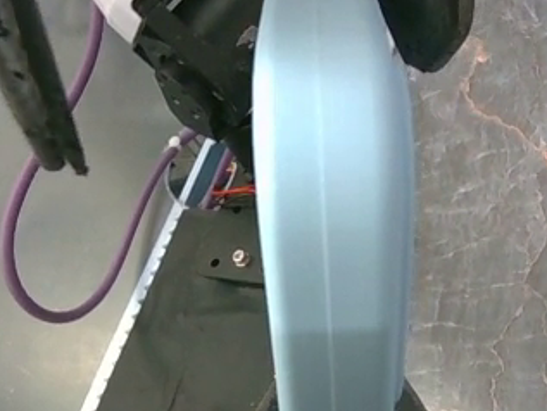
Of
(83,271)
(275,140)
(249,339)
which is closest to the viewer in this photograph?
(275,140)

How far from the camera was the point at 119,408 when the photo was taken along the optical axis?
0.413 metres

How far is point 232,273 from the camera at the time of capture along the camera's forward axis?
1.397 ft

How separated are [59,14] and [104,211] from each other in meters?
0.288

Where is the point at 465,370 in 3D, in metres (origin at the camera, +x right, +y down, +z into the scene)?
(0.098, 0.084, 0.331)

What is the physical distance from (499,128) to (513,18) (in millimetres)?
94

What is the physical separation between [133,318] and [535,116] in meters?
0.284

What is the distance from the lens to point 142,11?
0.340 m

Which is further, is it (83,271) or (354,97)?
(83,271)

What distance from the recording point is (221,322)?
1.363 feet

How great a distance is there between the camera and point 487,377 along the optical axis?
1.062 ft

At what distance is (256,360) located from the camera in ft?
1.281

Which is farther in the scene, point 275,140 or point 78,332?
point 78,332

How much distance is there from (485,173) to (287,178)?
0.359m

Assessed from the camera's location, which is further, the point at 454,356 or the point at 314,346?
the point at 454,356

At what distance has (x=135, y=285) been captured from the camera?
1.536 feet

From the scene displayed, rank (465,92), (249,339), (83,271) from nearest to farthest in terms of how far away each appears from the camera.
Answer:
(249,339) → (465,92) → (83,271)

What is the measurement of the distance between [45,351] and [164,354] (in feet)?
0.333

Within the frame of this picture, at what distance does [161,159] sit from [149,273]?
9.2 cm

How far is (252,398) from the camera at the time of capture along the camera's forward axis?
377 mm

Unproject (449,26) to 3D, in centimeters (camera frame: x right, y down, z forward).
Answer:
(2.3, -2.3, 8.8)

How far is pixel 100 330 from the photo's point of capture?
0.459m

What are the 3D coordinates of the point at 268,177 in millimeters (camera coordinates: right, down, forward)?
(0, -2, 58)
